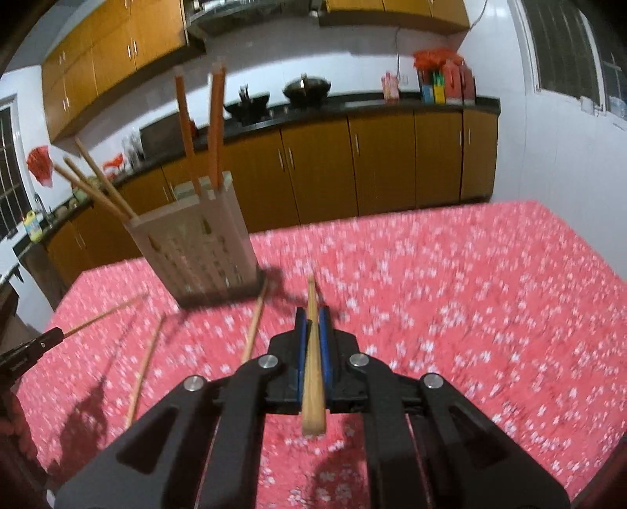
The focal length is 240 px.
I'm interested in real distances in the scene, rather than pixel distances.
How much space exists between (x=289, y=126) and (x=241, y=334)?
3.960ft

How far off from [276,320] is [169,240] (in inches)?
5.86

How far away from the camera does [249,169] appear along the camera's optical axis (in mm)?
1284

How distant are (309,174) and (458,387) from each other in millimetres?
1331

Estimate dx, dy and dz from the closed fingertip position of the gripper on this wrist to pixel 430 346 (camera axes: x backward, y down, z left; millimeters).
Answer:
(-69, 51, -111)

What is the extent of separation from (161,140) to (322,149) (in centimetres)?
134.7

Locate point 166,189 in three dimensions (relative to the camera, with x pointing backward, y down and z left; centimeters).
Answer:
(-126.9, -41.1, 91.3)

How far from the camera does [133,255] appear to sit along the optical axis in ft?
4.898

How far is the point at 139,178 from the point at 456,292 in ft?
5.503

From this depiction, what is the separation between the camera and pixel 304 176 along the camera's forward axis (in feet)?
4.424

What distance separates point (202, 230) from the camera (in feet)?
0.757

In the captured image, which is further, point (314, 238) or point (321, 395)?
point (314, 238)

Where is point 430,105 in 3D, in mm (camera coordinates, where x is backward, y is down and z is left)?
(-1122, -910, -710)

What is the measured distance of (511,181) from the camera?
1235 mm

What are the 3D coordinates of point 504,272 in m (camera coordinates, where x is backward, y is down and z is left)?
(-0.247, 0.023, -0.257)

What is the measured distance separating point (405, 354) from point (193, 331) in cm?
24.0

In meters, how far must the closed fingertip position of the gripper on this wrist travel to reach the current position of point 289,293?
0.166

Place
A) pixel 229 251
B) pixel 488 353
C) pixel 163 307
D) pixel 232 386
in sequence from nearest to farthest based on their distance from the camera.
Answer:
pixel 232 386 < pixel 488 353 < pixel 229 251 < pixel 163 307

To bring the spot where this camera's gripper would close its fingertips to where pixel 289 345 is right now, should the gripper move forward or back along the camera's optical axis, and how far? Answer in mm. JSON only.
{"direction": "back", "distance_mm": 42}

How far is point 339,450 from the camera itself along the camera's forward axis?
139 millimetres

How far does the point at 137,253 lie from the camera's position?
149.0 centimetres

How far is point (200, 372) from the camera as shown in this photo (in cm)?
21.2

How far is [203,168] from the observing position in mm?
1236

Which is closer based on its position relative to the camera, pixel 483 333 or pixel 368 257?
pixel 483 333

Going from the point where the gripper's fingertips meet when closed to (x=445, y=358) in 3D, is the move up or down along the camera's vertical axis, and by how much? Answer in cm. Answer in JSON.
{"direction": "down", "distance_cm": 5.9}

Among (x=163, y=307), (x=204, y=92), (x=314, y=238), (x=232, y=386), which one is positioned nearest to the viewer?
(x=232, y=386)

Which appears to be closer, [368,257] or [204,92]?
[368,257]
